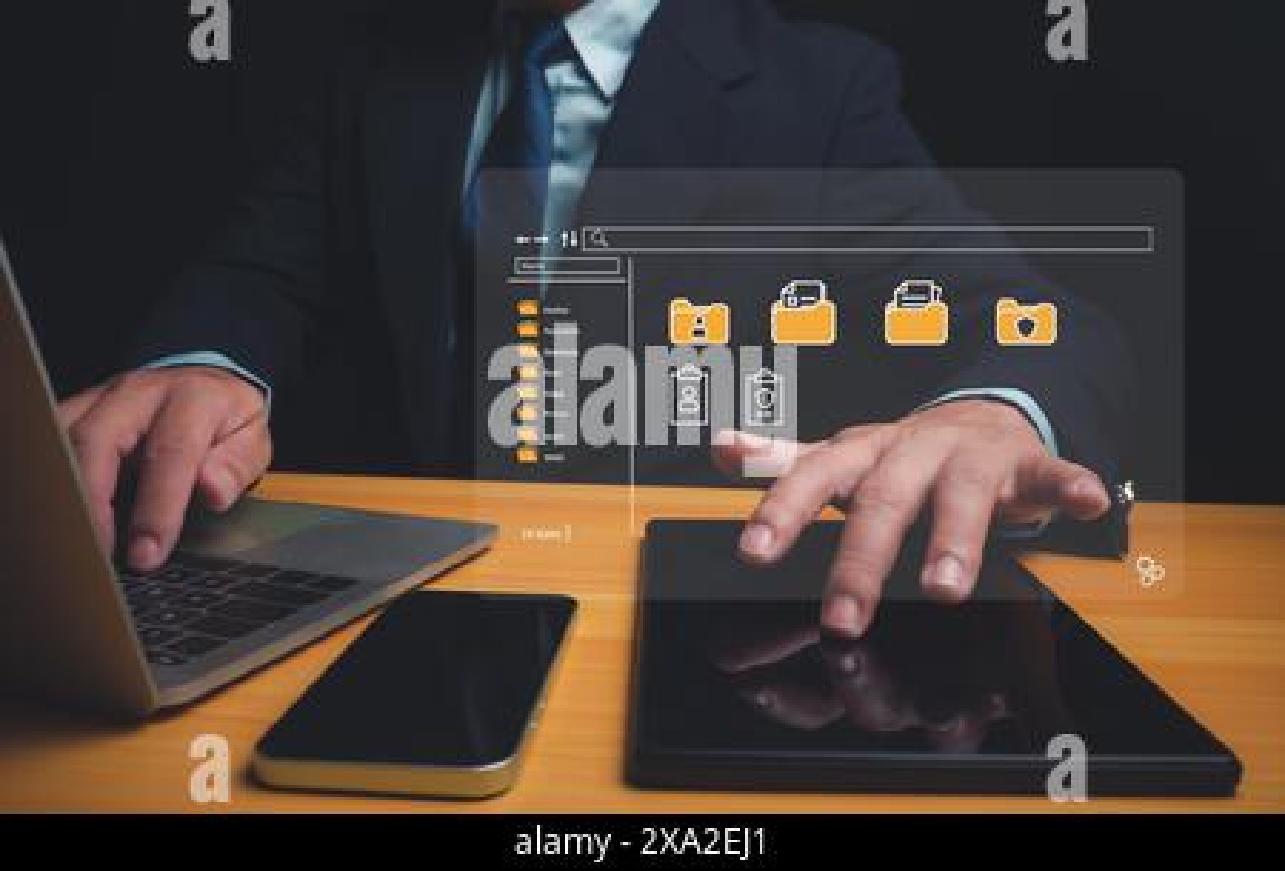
Would you say the laptop keyboard or the smartphone is farther from the camera?
Answer: the laptop keyboard
Judging by the image, how wide do you think the smartphone is?
Answer: About 2.5 inches, judging by the image.
Estimate the camera's range to the tablet screen at 880,683.
Answer: Approximately 18.1 inches.
